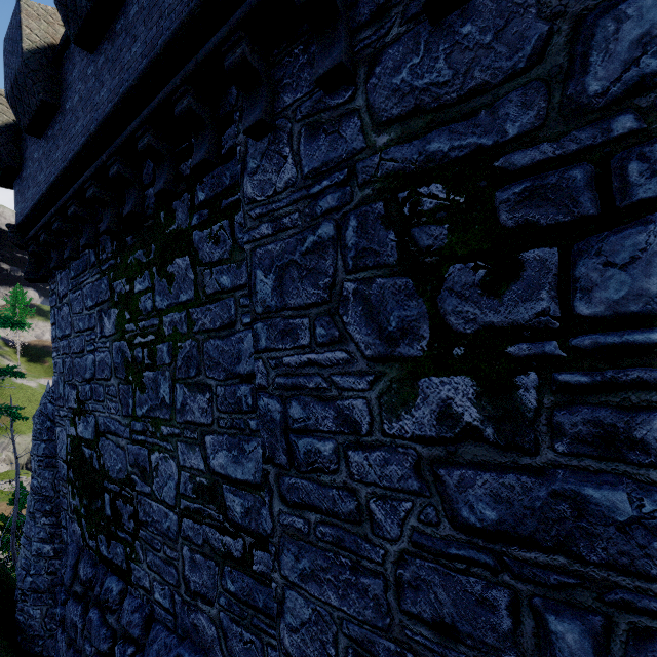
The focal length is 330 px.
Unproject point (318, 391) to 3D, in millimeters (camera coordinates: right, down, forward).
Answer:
(-96, 621, 3230)

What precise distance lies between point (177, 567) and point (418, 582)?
4028 mm

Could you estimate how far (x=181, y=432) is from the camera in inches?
187

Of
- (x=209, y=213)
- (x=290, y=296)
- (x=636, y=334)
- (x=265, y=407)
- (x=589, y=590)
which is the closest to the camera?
(x=636, y=334)

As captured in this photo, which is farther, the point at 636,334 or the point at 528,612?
the point at 528,612

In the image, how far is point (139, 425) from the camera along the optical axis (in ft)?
18.2

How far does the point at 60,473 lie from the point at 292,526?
8028 millimetres

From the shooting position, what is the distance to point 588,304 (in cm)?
198

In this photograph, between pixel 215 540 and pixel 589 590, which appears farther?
pixel 215 540

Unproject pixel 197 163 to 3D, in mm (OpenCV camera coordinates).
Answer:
(-1614, -2032, 4051)

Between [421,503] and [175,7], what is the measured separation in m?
5.74

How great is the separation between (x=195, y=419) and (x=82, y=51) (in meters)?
6.34

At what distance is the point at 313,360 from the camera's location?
128 inches

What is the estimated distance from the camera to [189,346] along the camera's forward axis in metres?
4.59

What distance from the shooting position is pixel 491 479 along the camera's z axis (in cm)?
232

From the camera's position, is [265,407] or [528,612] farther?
[265,407]

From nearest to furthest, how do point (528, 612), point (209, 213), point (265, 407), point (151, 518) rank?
point (528, 612)
point (265, 407)
point (209, 213)
point (151, 518)

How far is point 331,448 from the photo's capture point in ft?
10.3

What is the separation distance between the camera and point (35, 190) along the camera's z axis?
24.0 feet

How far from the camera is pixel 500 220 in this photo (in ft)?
7.39

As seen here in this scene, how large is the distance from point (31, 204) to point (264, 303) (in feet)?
24.0

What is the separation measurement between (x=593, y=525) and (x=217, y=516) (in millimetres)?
4019

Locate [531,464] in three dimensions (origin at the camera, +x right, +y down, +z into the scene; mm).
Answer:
(1339, 898, 2170)
